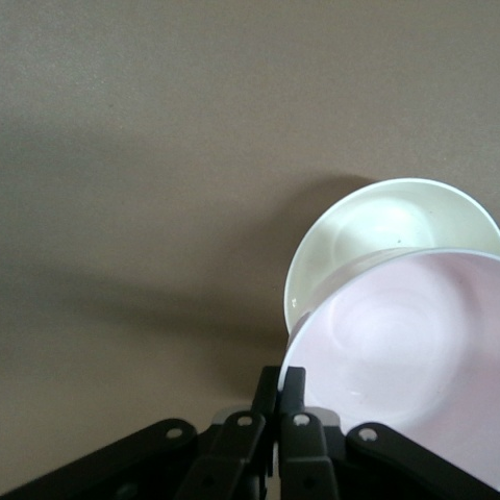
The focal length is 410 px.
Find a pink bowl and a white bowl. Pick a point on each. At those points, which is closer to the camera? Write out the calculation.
Pink bowl: pixel (441, 365), depth ≈ 19.2 cm
White bowl: pixel (389, 234), depth ≈ 21.9 cm
Compare the depths: 19.2 < 21.9
Closer: pink bowl
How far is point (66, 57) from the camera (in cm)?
19.7
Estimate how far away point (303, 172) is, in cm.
22.2
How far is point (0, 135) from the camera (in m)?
0.20
